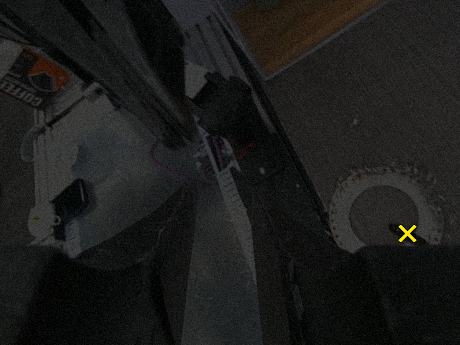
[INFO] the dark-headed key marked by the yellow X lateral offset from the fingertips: Right: 22.8 centimetres.
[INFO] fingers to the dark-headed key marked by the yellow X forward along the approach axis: 11.6 centimetres.
